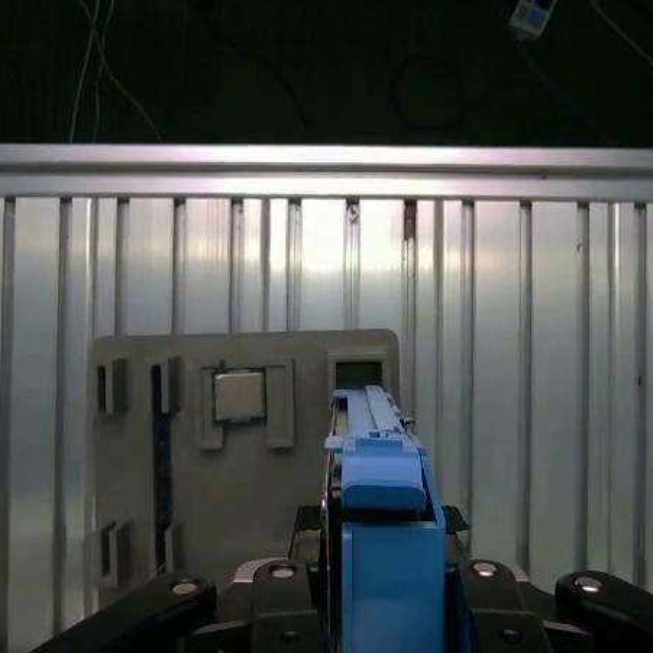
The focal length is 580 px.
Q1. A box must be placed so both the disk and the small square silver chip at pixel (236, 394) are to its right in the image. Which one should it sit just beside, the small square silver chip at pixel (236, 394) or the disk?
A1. the small square silver chip

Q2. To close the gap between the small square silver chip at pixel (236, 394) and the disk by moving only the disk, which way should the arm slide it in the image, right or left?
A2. left

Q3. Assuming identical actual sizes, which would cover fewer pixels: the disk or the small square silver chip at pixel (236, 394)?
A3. the small square silver chip

